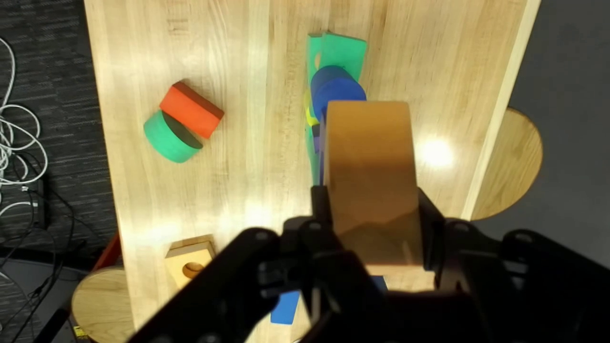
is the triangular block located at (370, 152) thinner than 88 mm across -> yes
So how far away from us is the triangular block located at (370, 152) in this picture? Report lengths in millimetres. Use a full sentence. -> The range from the camera to the triangular block located at (370, 152) is 158 mm.
